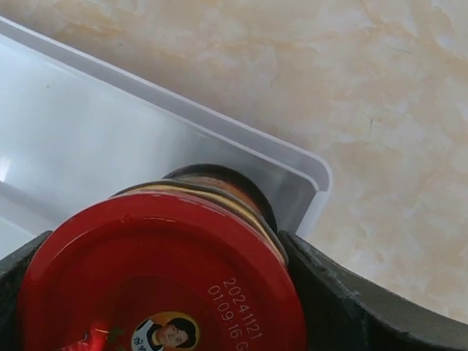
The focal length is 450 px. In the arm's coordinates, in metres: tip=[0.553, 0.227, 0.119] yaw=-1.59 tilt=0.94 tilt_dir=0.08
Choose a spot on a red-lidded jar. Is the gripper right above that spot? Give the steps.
Red-lidded jar: pixel (161, 316)
Going straight down, the gripper lands at: (170, 240)
Offset right in the image ≈ 0.005 m
Offset up in the image ≈ -0.013 m
Image right, in the arm's axes = (cos(yaw), sin(yaw)) = (cos(-1.59), sin(-1.59)) = (-0.019, -1.000)
Image up, in the arm's axes = (-sin(yaw), cos(yaw)) = (1.000, -0.019)
Move = offset right * image right + offset up * image up = 0.005 * (-0.019, -1.000) + (-0.013) * (1.000, -0.019) = (-0.013, -0.005) m
Goal = tip + move = (0.553, 0.227) + (-0.013, -0.005) = (0.540, 0.222) m
Length of the move = sqrt((-0.013)^2 + (-0.005)^2) = 0.014 m
Lined up (within 0.02 m)? 0.014 < 0.02, so yes
